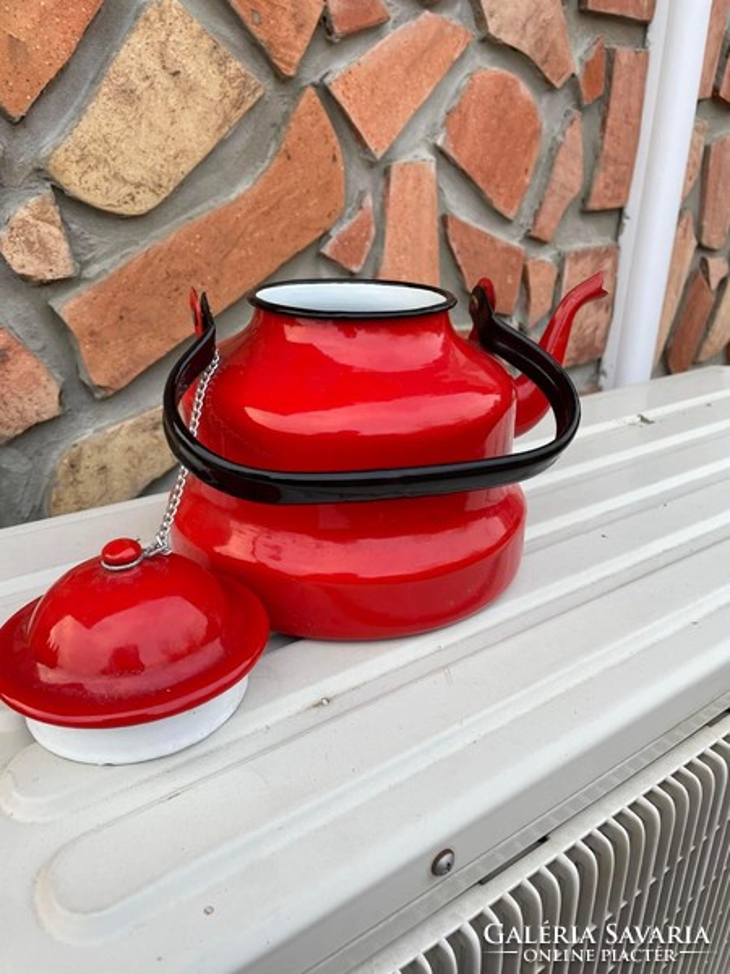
The span of the black metal handle along its longest direction is 20.7cm.
The span of the red enamel teapot from edge to edge is 19.6cm.
